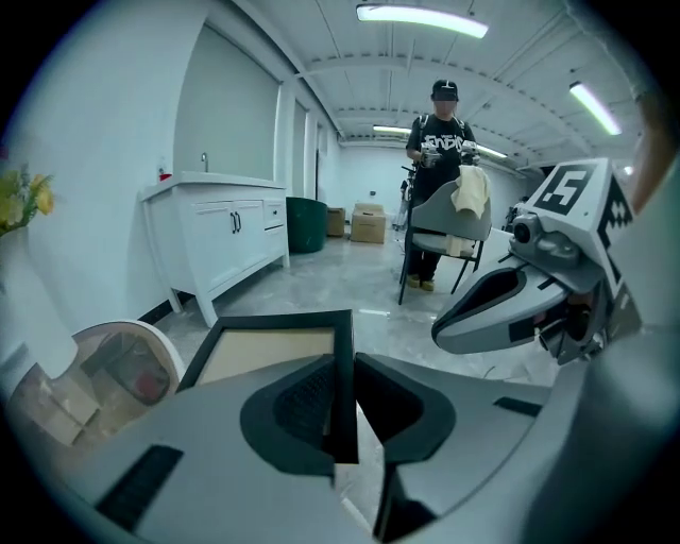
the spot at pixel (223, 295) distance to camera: 1024 millimeters
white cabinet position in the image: (218, 239)
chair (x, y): (447, 230)
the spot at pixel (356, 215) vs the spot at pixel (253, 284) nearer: the spot at pixel (253, 284)
